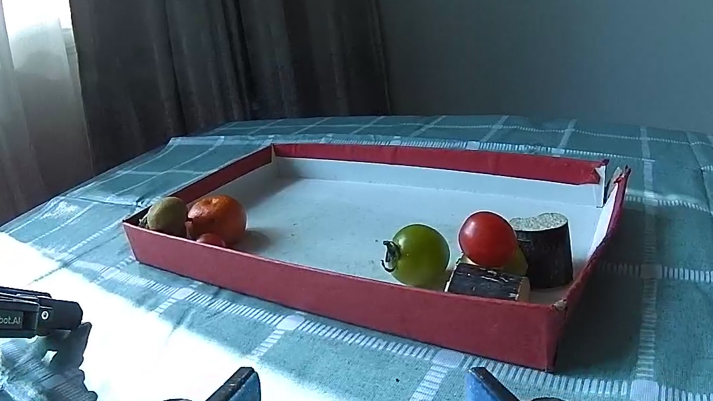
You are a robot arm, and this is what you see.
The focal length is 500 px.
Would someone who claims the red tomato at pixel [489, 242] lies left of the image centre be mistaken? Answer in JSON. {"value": "yes"}
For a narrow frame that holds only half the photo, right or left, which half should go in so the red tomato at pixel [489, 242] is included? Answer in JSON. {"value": "right"}
